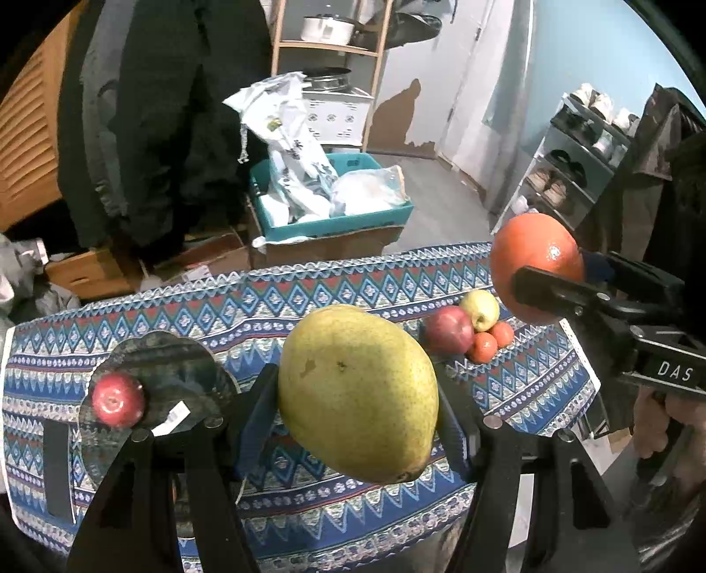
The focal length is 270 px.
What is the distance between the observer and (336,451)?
77 millimetres

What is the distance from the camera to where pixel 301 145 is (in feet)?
1.83

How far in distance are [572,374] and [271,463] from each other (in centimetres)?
52.4

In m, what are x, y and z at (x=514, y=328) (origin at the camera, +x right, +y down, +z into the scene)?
(0.296, 0.056, 0.425)

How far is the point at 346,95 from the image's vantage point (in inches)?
22.57

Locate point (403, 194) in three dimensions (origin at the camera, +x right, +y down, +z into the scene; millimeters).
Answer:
(116, -229, 567)

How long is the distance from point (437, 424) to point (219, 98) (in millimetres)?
586

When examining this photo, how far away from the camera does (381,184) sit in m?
0.57

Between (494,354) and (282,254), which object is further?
(282,254)

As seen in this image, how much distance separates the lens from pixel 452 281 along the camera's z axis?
0.46m

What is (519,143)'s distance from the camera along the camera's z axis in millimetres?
1110

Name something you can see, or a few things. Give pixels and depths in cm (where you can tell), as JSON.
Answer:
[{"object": "big yellow-green pear", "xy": [358, 389], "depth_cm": 7.8}, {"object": "orange", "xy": [537, 262], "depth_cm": 11.0}, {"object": "patterned tablecloth", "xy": [308, 290], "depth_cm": 37.5}, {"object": "dark hanging coat", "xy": [176, 110], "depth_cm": 31.5}, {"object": "red apple", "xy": [118, 399]}, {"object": "yellow apple", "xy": [480, 309], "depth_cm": 37.1}]

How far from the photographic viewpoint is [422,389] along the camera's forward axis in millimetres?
81

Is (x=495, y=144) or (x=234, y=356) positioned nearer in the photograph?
(x=234, y=356)

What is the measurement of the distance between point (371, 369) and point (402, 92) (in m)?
1.76

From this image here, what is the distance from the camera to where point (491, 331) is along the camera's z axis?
15.17 inches

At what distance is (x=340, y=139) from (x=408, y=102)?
3.533 feet

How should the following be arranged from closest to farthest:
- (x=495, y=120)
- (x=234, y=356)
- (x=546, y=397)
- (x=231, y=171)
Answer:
(x=234, y=356), (x=546, y=397), (x=231, y=171), (x=495, y=120)
